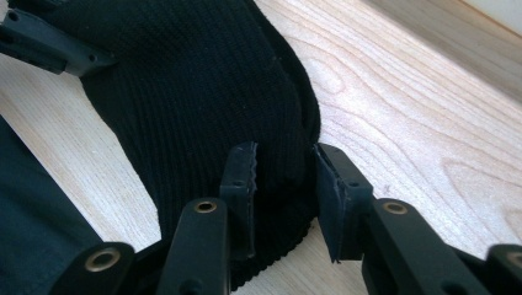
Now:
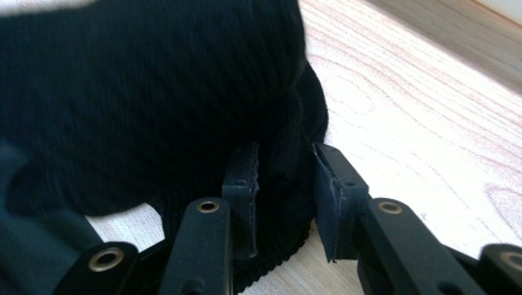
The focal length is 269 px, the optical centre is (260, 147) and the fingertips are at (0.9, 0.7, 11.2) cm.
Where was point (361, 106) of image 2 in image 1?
[333, 86]
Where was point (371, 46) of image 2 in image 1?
[343, 28]
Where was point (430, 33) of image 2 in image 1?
[398, 17]
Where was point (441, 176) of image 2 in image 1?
[404, 151]
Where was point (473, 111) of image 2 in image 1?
[434, 91]
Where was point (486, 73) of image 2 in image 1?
[448, 56]
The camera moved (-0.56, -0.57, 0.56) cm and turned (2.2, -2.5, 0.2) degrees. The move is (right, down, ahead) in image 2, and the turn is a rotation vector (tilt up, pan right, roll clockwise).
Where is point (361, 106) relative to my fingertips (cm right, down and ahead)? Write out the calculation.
Match in image 1: (333, 86)
Lens distortion: small
Without the rotation = (333, 86) rotated by (-2.2, 2.5, -0.2) degrees = (345, 96)
Disparity in x = 345 − 361 = -16 px
Pixels from centre = 345 − 260 = 85 px
Depth = (focal length × move right − pixels from centre × move ahead) ÷ disparity = (269 × (-0.56) − 85 × 0.56) ÷ (-16) = (-150.64 − 47.6) ÷ (-16) = -198.24 ÷ (-16) = 12.4 cm
Right of the camera = (x − centre x) × depth ÷ focal length = (361 − 260) × 12.4 ÷ 269 = 4.7 cm
Down from the camera = (y − centre y) × depth ÷ focal length = (106 − 147) × 12.4 ÷ 269 = -1.9 cm
Offset = (right, down, depth) − fingertips = (4.7, -1.9, 12.4) − (0.9, 0.7, 11.2) = (3.8, -2.6, 1.2) cm
Between the fingers? no
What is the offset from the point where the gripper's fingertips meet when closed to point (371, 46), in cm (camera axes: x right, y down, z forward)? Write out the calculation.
Match in image 1: (343, 28)
Lens distortion: small
Without the rotation = (343, 28) rotated by (-2.2, 2.5, -0.2) degrees = (354, 38)
Disparity in x = 354 − 371 = -17 px
Pixels from centre = 354 − 260 = 94 px
Depth = (focal length × move right − pixels from centre × move ahead) ÷ disparity = (269 × (-0.56) − 94 × 0.56) ÷ (-17) = (-150.64 − 52.64) ÷ (-17) = -203.28 ÷ (-17) = 12.0 cm
Right of the camera = (x − centre x) × depth ÷ focal length = (371 − 260) × 12.0 ÷ 269 = 5.0 cm
Down from the camera = (y − centre y) × depth ÷ focal length = (46 − 147) × 12.0 ÷ 269 = -4.5 cm
Offset = (right, down, depth) − fingertips = (5.0, -4.5, 12.0) − (0.9, 0.7, 11.2) = (4.1, -5.2, 0.8) cm
Between the fingers? no
